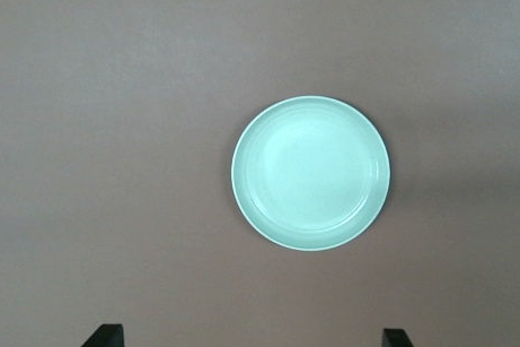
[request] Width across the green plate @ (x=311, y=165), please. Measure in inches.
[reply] approximately 8 inches
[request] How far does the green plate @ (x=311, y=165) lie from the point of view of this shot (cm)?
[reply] approximately 57 centimetres
